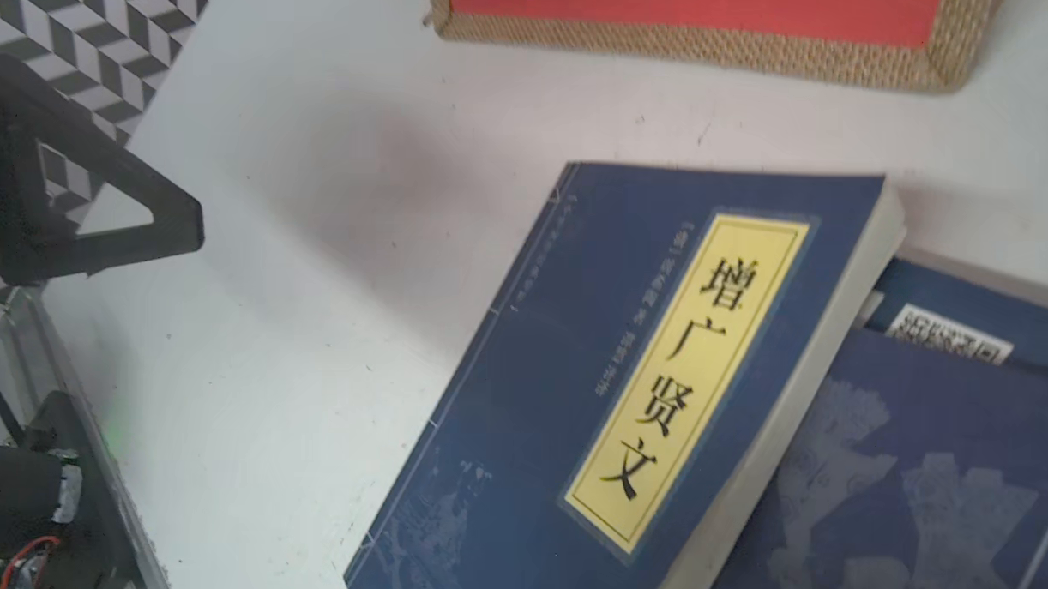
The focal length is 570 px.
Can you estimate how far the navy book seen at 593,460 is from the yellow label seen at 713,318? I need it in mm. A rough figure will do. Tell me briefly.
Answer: Estimated: 49 millimeters.
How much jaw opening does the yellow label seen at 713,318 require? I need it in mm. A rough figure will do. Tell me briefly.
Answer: Around 24 millimeters, I'd say.
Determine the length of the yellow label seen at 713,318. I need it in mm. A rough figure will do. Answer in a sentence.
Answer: I make the yellow label seen at 713,318 about 90 millimeters.
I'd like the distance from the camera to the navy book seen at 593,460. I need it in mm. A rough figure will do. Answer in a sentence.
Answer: I'd say 162 millimeters.
